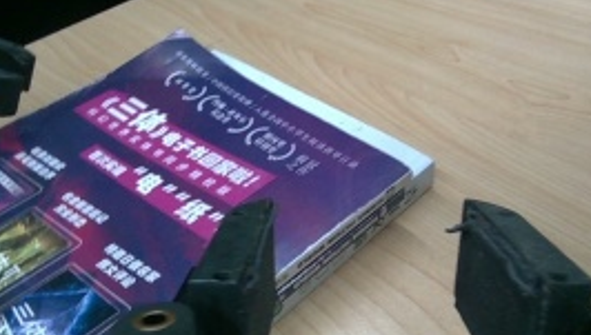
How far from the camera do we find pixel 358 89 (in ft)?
0.999

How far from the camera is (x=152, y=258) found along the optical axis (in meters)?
0.187

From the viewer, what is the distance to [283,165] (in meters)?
0.219

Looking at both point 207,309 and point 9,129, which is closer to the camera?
point 207,309

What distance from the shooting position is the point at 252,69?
0.297 m

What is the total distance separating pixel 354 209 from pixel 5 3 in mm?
1331

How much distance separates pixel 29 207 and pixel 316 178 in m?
0.129

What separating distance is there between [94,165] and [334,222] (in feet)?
0.406

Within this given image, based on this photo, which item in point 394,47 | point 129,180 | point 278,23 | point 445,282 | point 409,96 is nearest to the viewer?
point 445,282

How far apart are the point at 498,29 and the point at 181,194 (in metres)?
0.249

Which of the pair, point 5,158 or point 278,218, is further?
point 5,158

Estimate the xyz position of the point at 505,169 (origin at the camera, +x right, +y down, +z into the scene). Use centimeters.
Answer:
(10.3, 0.1, 23.2)

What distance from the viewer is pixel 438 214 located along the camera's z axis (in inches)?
8.59

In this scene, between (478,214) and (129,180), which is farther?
(129,180)

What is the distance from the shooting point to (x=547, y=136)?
24.4cm

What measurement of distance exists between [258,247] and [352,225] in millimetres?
117

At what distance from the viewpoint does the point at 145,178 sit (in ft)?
0.736

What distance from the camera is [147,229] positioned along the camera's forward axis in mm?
199

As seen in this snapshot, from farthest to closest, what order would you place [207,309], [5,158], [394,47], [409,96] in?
1. [394,47]
2. [409,96]
3. [5,158]
4. [207,309]

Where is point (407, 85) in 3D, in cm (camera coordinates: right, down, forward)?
(7.0, -5.0, 29.9)

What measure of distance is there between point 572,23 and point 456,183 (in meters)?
0.179

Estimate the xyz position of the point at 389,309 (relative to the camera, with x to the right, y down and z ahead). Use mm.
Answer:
(37, 56, 186)

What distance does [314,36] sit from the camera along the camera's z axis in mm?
364
